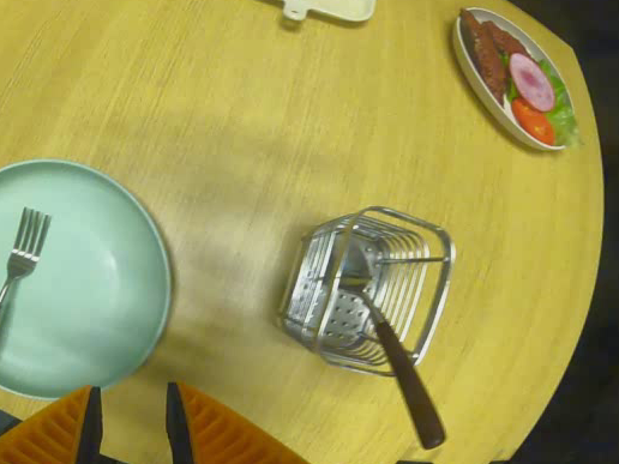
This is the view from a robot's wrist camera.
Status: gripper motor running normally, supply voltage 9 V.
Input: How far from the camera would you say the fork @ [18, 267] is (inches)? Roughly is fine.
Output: 10
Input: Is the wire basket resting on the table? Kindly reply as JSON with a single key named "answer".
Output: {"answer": "yes"}
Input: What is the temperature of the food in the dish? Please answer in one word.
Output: Unknown
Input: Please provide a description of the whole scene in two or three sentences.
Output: A light wooden table with a curved edge holds a pale green plate with a fork on it, a metal wire basket containing a dark-handled utensil, and a white dish of food. Part of another pale object is visible at the top edge. The orange and black fingers of a gripper appear at the bottom of the view.
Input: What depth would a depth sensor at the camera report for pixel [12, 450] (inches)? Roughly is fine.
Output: 3
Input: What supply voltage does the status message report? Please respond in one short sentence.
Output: The reported supply voltage is 9 V.
